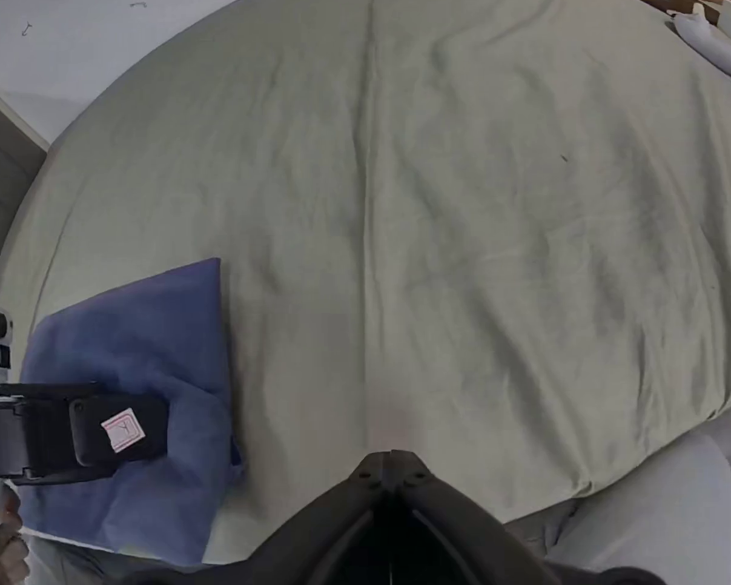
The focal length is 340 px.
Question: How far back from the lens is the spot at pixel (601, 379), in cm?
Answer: Approximately 13.6 cm.

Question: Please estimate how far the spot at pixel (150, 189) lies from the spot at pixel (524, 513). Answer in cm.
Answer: Approximately 42.0 cm.

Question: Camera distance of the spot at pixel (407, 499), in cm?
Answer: Approximately 7.2 cm.

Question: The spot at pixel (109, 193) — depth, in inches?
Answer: Approximately 14.1 in.

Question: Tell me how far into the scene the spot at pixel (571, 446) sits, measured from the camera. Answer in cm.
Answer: Approximately 12.9 cm.

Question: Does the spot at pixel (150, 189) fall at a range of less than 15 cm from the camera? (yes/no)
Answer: No.

